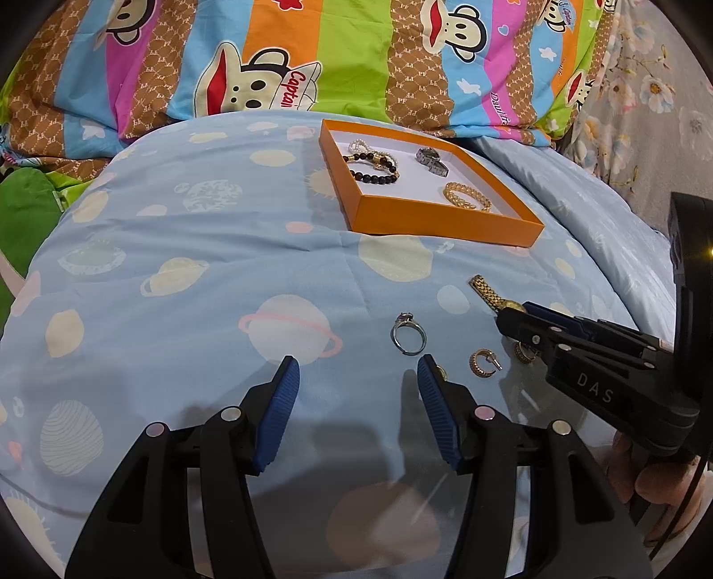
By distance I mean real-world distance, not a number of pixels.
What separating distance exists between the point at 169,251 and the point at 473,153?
0.542 metres

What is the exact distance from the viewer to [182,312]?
0.409 ft

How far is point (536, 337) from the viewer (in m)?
0.130

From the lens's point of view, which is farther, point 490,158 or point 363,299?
point 490,158

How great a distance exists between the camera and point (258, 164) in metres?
0.240

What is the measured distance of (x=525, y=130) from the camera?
587 millimetres

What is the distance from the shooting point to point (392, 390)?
126 mm

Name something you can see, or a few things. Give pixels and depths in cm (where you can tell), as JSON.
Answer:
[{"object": "tray", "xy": [450, 223], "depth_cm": 20.3}, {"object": "silver ring", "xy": [408, 339]}, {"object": "striped cartoon quilt", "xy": [312, 58], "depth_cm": 34.8}]

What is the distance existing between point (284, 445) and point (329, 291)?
0.088m

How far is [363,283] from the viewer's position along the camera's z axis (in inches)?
6.54

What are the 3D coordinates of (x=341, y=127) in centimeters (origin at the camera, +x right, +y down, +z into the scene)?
(-1.9, -20.8, 30.7)

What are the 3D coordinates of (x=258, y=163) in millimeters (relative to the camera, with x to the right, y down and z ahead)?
(-97, -126, 242)

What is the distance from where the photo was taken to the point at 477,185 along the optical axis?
0.324 metres

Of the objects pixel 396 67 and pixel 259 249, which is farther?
pixel 396 67

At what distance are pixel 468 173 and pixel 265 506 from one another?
408 millimetres

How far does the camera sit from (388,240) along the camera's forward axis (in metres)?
0.196

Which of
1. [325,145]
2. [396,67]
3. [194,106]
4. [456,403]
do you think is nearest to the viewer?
[456,403]

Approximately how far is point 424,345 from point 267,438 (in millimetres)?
100
